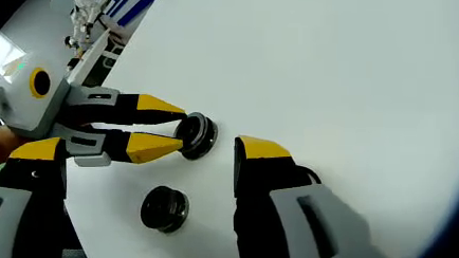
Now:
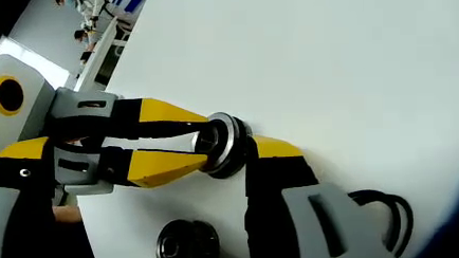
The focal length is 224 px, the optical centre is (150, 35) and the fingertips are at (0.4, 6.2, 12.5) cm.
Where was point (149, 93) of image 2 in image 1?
[144, 91]
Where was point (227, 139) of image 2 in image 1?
[199, 130]
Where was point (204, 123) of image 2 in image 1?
[184, 115]
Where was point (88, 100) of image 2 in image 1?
[96, 93]
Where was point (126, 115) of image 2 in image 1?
[126, 106]
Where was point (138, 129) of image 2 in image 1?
[135, 115]
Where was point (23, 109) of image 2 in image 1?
[48, 95]
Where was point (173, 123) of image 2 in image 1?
[162, 111]
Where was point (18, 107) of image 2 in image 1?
[45, 92]
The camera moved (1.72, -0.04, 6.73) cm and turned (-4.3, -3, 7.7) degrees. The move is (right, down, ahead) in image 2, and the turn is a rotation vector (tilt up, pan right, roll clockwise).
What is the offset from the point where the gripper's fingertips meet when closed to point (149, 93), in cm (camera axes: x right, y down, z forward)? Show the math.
In image 1: (144, 91)
Lens distortion: too large to triangulate
Depth ≈ 32.4 cm
Right of the camera ≈ -0.1 cm
Down from the camera ≈ 8.6 cm
Offset = (right, down, depth) − fingertips = (-0.1, 8.6, 32.4) − (0.4, 6.2, 12.5) = (-0.5, 2.4, 19.9) cm
Would closing now pinch that exact spot? no
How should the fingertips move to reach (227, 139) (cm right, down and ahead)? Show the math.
In image 1: (199, 130)
Lens distortion: too large to triangulate
Depth ≈ 11.7 cm
Right of the camera ≈ 4.6 cm
Down from the camera ≈ 6.2 cm
Offset = (right, down, depth) − fingertips = (4.6, 6.2, 11.7) − (0.4, 6.2, 12.5) = (4.2, 0.0, -0.8) cm
Would closing now pinch that exact spot? maybe
